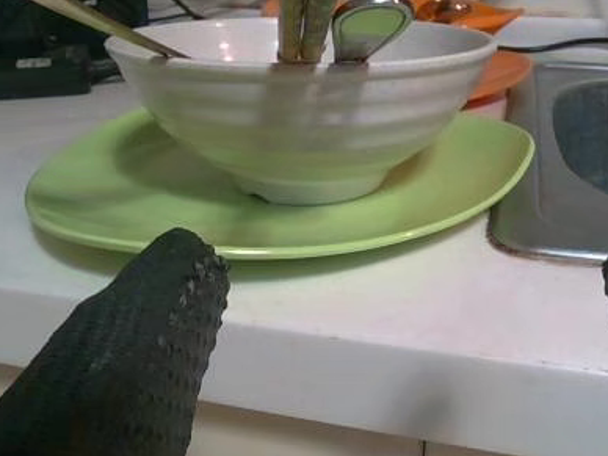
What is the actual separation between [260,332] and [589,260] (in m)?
0.127

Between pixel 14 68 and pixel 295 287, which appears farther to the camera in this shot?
pixel 14 68

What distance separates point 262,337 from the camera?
214mm

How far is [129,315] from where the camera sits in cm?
7.7

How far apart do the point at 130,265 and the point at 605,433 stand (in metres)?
0.162

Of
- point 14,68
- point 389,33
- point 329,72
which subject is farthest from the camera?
point 14,68

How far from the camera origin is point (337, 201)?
27.9 cm

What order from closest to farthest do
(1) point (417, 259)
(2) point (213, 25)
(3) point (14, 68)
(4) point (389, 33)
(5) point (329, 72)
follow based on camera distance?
1. (4) point (389, 33)
2. (5) point (329, 72)
3. (1) point (417, 259)
4. (2) point (213, 25)
5. (3) point (14, 68)

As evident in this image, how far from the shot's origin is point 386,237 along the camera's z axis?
22.9 cm

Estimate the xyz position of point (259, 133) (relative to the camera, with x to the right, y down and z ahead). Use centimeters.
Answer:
(-1.6, -3.4, 23.1)

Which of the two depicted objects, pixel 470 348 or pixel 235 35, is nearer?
pixel 470 348

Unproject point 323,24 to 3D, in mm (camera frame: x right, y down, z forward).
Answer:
(6, -57, 176)

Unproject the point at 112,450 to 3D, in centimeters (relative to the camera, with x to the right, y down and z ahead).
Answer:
(-2.0, 2.3, 6.8)

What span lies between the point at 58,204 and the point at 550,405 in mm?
212

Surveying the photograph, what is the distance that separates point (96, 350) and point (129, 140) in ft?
0.979

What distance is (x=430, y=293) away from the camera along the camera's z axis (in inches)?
8.77

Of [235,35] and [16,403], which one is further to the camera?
[235,35]

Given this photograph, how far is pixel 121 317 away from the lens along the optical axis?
0.251 feet

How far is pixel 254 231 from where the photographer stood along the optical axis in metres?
0.261

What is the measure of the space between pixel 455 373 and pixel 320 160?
0.318 feet

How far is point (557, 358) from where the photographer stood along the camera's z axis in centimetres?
18.7

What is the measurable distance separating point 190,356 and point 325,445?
0.540 ft

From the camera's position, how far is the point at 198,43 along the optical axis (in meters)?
0.336
